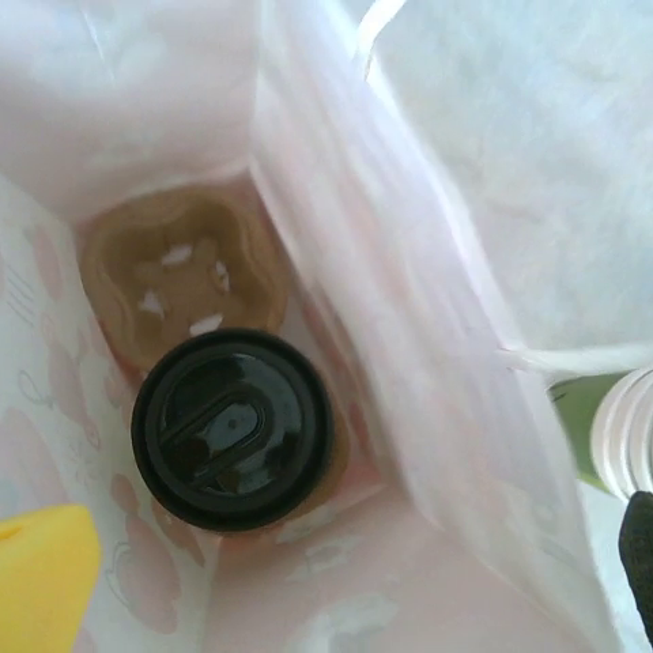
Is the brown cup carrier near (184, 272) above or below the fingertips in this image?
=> Above.
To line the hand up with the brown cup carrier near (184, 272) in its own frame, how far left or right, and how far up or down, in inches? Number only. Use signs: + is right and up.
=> (-4.4, -1.9)
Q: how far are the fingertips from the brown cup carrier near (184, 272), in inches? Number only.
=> 11.2
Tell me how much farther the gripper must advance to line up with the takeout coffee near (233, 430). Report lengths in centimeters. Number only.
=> 11.9
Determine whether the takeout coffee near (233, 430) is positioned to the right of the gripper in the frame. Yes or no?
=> No.
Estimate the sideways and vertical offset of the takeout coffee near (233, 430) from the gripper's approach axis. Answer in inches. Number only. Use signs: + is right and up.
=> (-2.1, -2.7)
